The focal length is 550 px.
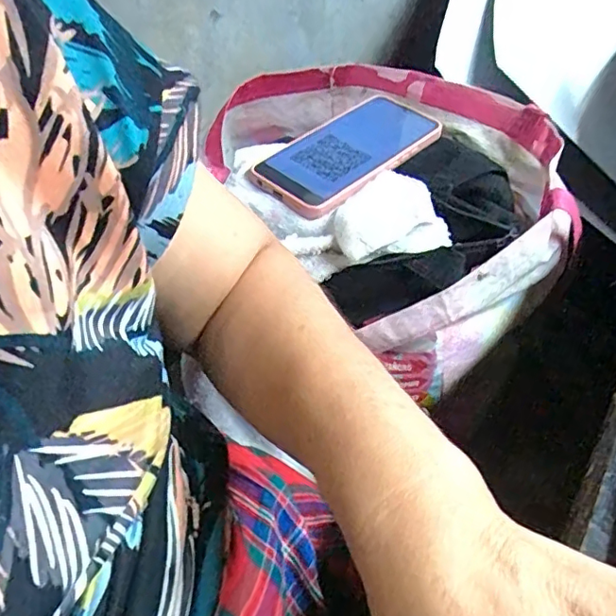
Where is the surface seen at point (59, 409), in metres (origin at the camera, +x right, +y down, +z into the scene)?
(-0.092, 0.037, 0.205)

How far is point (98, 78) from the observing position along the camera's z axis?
21.0 centimetres

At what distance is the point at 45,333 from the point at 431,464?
14.4 centimetres

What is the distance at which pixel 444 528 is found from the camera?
6.69 inches

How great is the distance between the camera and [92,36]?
0.208 m

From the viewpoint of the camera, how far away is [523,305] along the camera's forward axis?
1.462 ft

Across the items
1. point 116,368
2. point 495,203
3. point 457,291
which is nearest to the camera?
point 116,368

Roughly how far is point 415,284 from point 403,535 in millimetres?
232

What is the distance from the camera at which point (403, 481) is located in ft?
0.604

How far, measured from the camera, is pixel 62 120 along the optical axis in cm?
19.4

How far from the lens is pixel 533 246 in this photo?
0.393 meters

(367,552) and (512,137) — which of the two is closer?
(367,552)

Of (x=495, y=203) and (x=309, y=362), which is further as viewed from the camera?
(x=495, y=203)

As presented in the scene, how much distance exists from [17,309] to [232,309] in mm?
126

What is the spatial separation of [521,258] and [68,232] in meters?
0.302

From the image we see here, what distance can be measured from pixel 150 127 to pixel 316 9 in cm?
64.1

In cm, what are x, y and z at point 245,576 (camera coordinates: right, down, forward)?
(-3.4, 14.6, 30.1)

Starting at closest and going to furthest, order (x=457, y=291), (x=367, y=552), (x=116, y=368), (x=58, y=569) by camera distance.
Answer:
(x=367, y=552)
(x=58, y=569)
(x=116, y=368)
(x=457, y=291)

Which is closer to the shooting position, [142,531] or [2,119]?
[2,119]

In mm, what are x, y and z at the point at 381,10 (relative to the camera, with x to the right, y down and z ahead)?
(124, -502, 937)

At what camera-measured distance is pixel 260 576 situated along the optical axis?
0.308 metres

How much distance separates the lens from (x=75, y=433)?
0.206 meters
